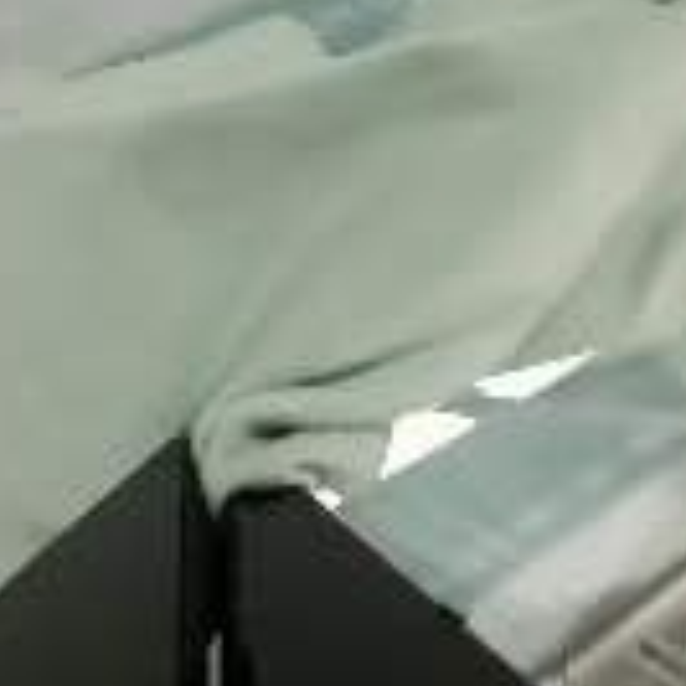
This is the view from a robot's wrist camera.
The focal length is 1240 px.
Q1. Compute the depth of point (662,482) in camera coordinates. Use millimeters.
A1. Roughly 588 mm.

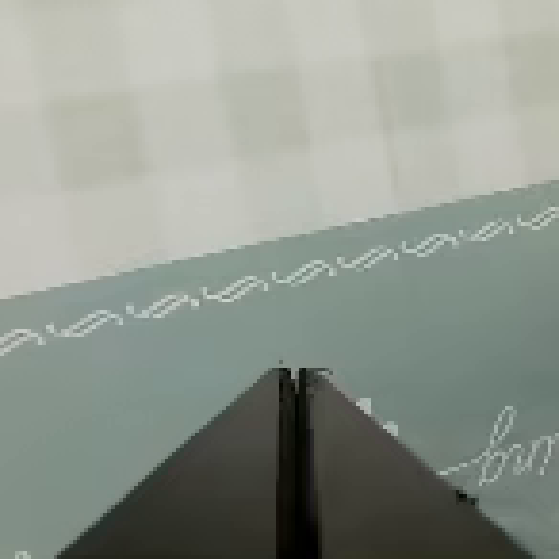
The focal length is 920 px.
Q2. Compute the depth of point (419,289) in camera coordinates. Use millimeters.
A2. Roughly 456 mm.

